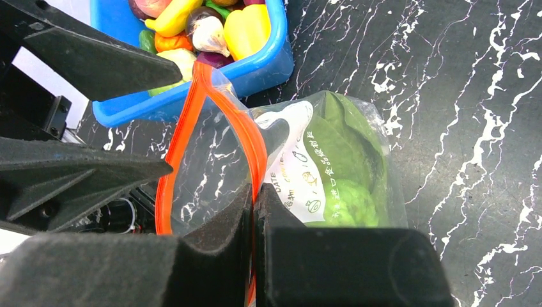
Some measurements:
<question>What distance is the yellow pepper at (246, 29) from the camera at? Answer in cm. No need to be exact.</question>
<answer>The yellow pepper at (246, 29) appears at a camera distance of 34 cm.</answer>
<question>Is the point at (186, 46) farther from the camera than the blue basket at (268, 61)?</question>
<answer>Yes.</answer>
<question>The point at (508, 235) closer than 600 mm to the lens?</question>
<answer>Yes.</answer>
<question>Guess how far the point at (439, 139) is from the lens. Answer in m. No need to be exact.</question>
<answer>The distance between the lens and the point at (439, 139) is 0.32 m.</answer>
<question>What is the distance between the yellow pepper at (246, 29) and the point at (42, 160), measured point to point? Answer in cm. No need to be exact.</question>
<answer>Going straight from the yellow pepper at (246, 29) to the point at (42, 160) covers 28 cm.</answer>
